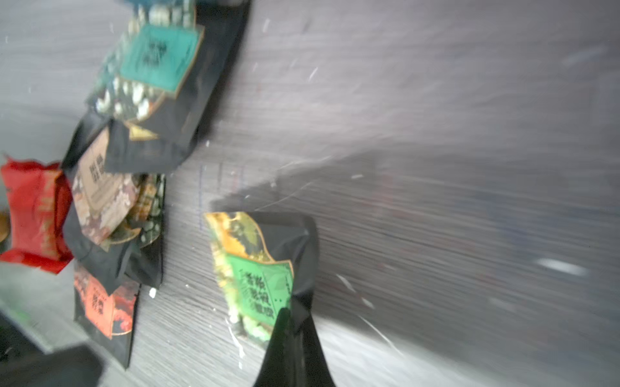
Comparing the spot at (499, 122) and the spot at (191, 324), the more distant object is the spot at (191, 324).
Behind the spot at (519, 64), at a greater camera distance, sits the spot at (51, 279), by 149 millimeters.
As the crow flies, the green-labelled tea bag near (258, 277) to the spot at (450, 265) is 88 millimeters.
Relative to the camera, the spot at (346, 58) sits at a depth of 102 millimeters.
The z-distance from the camera to the green-labelled tea bag near (258, 277) is 105 millimeters.
The camera sees the spot at (450, 265) at a depth of 96 millimeters.
The estimated depth of the spot at (531, 199) from the camera is 84 millimeters.
